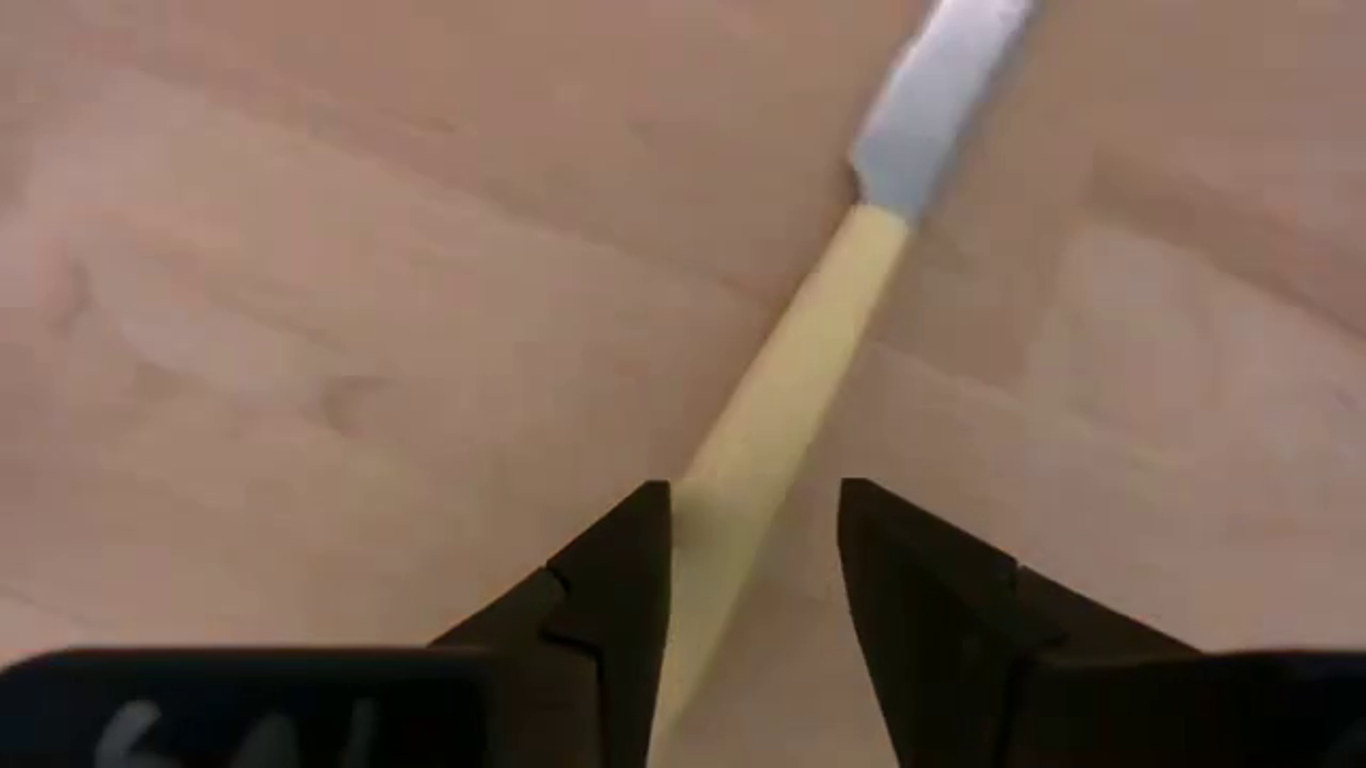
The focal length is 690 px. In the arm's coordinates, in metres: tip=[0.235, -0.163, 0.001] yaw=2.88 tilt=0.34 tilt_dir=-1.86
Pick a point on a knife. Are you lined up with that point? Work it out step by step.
Knife: at (801, 374)
Spot straight below the gripper: (750, 500)
Gap right in the picture ≈ 0.008 m
Gap up in the picture ≈ 0.021 m
Picture right, in the arm's axes = (cos(yaw), sin(yaw)) = (cos(2.88), sin(2.88)) = (-0.966, 0.259)
Picture up, in the arm's axes = (-sin(yaw), cos(yaw)) = (-0.259, -0.966)
Move = gap right × picture right + gap up × picture up = 0.008 × (-0.966, 0.259) + 0.021 × (-0.259, -0.966) = (-0.013, -0.018) m
Target = tip + move = (0.235, -0.163) + (-0.013, -0.018) = (0.222, -0.181) m
Distance to move = √((-0.013)² + (-0.018)²) = 0.022 m
Lined up (within 0.02 m)? 0.022 ≥ 0.02, so no
